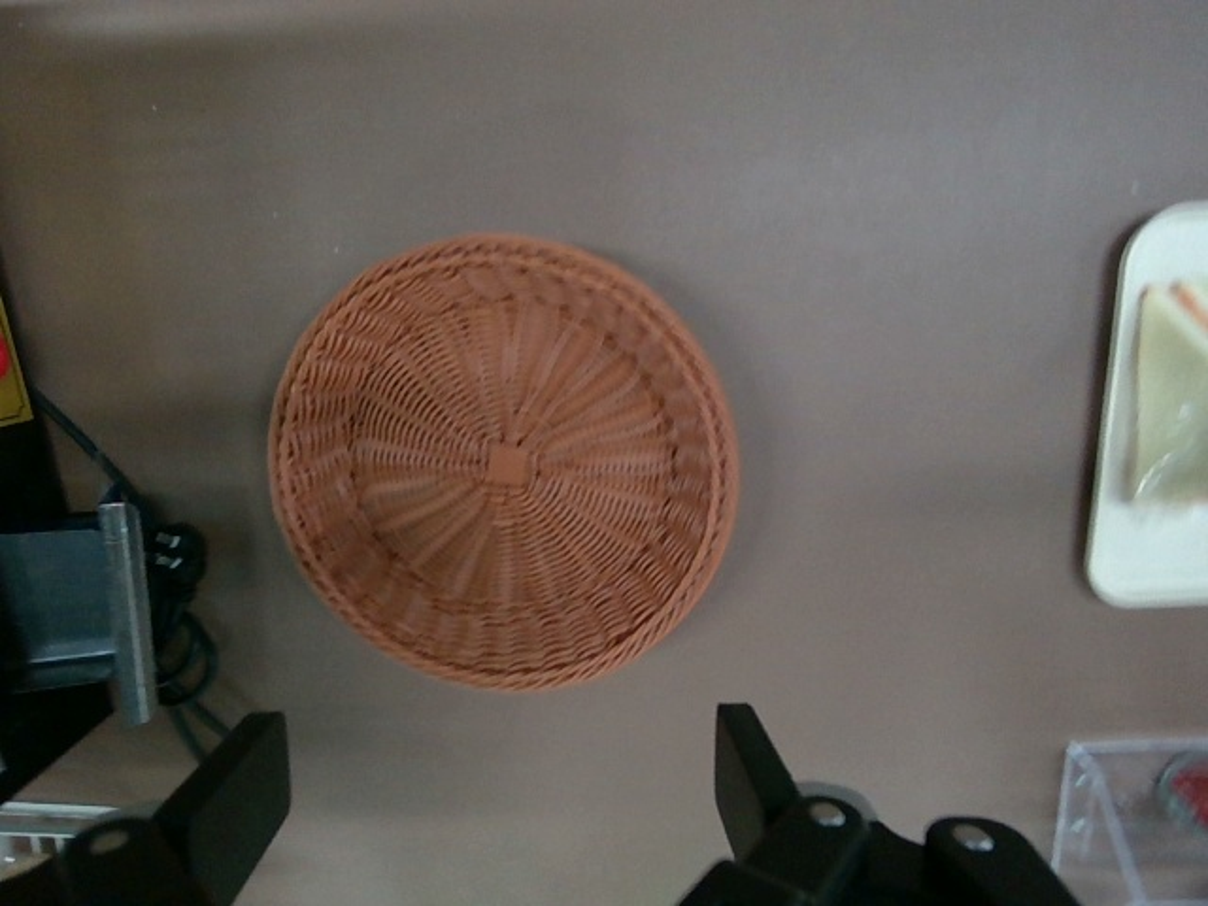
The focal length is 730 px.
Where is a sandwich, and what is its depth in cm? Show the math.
Position in the image: (1169, 406)
Edge pixels: (1169, 285), (1169, 503)
Apparent size = 503 - 285 = 218 px
Physical size ≈ 14.7 cm
Distance = focal length · physical size / apparent size = 730 · 14.7 / 218 = 49.2 cm
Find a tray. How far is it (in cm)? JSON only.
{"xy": [1116, 548], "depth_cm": 51.0}
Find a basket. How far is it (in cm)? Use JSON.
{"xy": [503, 459], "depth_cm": 49.8}
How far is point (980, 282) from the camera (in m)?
0.471
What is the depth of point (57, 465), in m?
0.515
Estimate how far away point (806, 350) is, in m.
0.486
